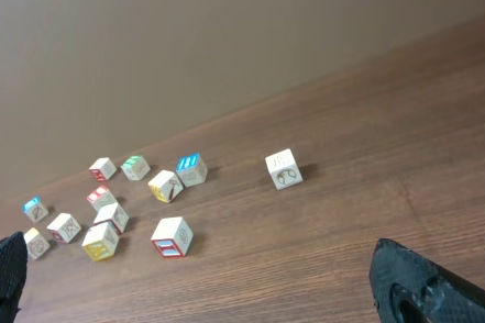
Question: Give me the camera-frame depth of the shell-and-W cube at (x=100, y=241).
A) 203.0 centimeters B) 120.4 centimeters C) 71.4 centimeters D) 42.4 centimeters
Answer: D

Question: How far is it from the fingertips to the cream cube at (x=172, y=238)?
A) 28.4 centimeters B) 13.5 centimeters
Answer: A

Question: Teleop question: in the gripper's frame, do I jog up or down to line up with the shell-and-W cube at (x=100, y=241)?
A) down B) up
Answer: A

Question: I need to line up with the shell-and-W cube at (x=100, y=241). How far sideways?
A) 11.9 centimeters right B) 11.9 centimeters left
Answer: B

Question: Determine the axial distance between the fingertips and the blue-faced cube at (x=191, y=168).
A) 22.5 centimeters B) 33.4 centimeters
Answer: B

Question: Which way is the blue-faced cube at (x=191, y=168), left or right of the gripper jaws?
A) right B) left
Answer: B

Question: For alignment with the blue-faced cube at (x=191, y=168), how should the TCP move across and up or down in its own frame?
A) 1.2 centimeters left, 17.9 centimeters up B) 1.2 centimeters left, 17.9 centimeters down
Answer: B

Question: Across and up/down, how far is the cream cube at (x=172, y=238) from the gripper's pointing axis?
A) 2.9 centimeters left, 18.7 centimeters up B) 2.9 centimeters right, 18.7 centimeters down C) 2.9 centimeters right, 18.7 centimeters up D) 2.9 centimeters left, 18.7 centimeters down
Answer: D

